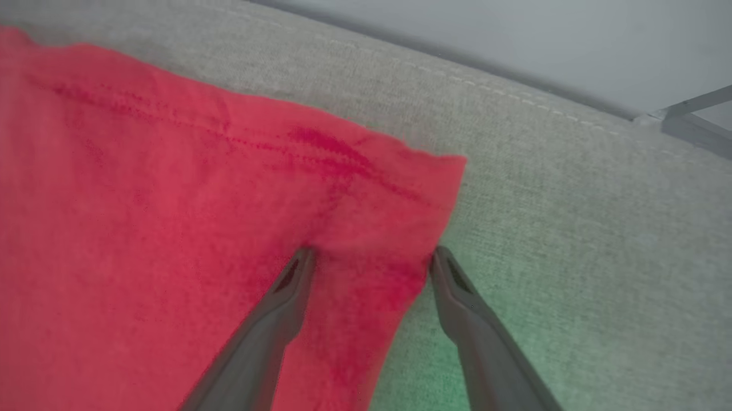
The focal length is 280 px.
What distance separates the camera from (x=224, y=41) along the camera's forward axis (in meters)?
0.14

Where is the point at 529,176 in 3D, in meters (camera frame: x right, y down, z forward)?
(0.076, -0.013, 0.129)

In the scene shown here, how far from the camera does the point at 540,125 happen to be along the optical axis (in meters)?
0.13

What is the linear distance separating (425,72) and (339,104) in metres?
0.04

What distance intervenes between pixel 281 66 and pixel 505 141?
0.11 metres

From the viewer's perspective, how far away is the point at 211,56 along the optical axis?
13.8 cm

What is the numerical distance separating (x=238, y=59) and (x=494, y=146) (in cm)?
13.1

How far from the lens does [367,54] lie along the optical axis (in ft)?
0.46

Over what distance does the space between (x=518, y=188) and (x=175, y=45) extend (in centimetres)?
18.1

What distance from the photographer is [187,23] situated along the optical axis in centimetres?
14.0

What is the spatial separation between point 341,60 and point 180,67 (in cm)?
7.9

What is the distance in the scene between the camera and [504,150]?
132 mm

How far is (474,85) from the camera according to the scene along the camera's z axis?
13.7 cm

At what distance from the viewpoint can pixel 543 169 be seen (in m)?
0.13

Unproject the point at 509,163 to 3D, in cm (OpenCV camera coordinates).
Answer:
(6.7, -1.9, 13.1)

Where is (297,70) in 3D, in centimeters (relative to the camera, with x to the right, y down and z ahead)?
(-3.3, -6.5, 13.7)

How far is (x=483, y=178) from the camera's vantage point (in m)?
0.13

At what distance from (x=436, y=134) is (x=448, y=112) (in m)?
0.01
